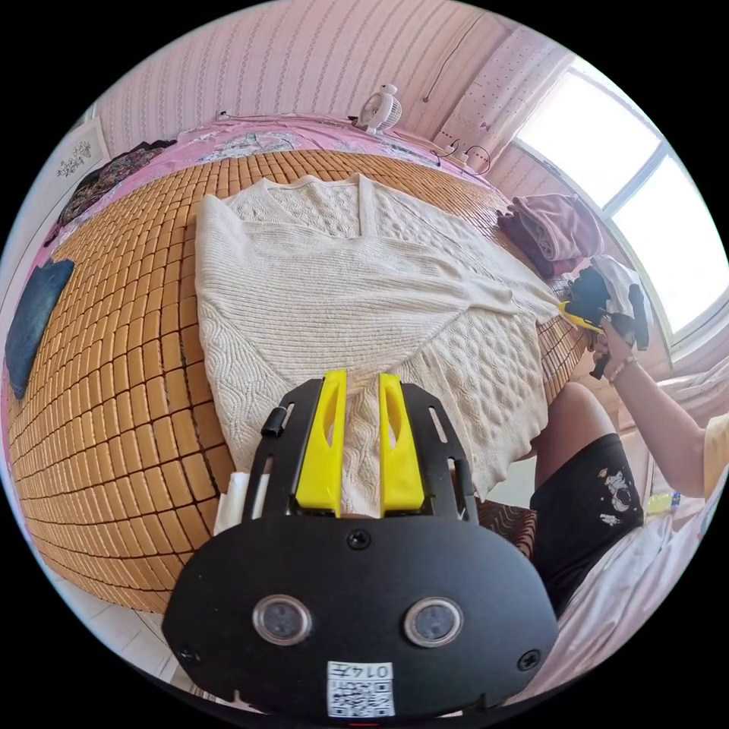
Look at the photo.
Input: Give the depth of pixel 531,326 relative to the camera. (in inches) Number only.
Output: 13
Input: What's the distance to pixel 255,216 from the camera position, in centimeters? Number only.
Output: 25
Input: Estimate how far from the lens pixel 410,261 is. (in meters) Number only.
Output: 0.29
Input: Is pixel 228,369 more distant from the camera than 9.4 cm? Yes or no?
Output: Yes
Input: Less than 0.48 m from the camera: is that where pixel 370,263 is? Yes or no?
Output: Yes
